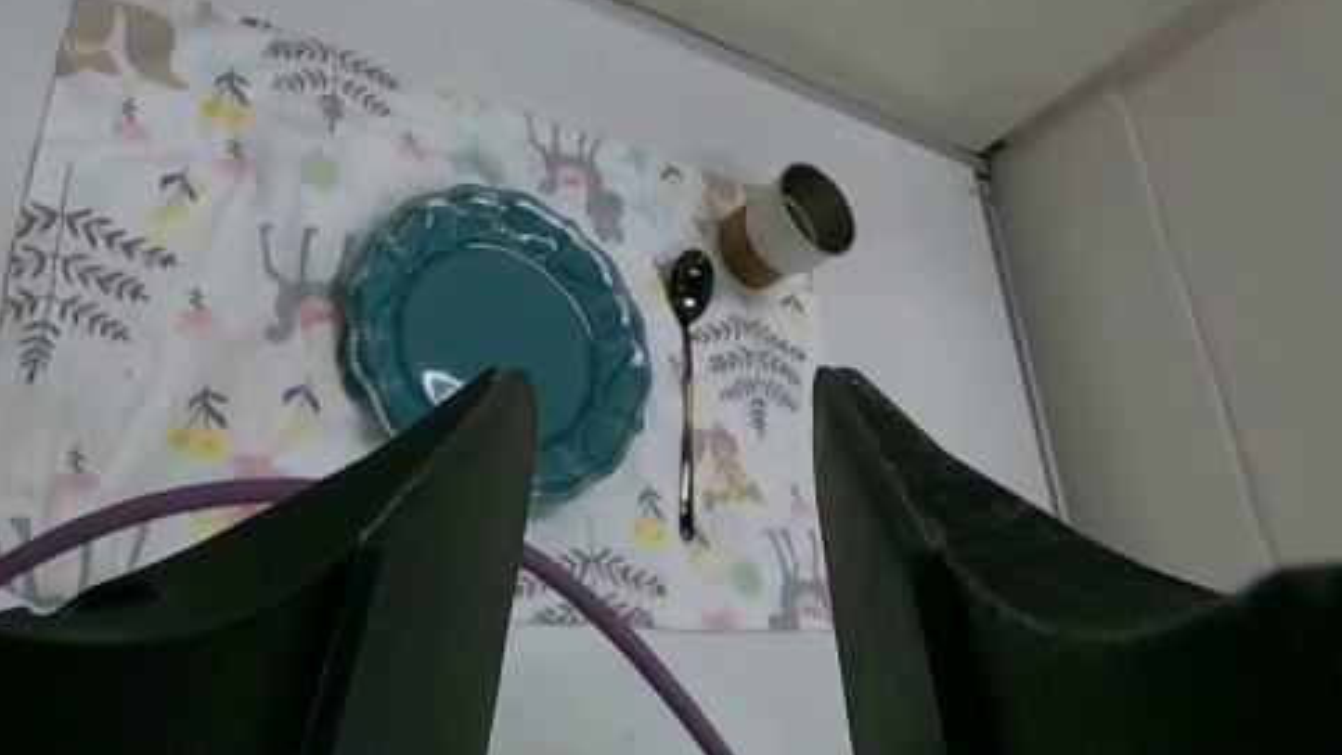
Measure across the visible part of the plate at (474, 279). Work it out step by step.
Actual span ≈ 19.8 cm
Edge pixels: (360, 264), (643, 409)
Span in the image = sqrt((643 - 360)^2 + (409 - 264)^2) = 318 px
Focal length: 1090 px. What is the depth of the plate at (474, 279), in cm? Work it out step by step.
Depth = focal length * actual span / span in the image = 1090 * 19.8 / 318 = 67.9 cm
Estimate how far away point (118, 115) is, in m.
0.584
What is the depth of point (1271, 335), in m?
0.918
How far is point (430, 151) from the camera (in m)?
0.702
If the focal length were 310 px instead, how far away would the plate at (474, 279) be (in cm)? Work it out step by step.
Depth = focal length * actual span / span in the image = 310 * 19.8 / 318 = 19.3 cm
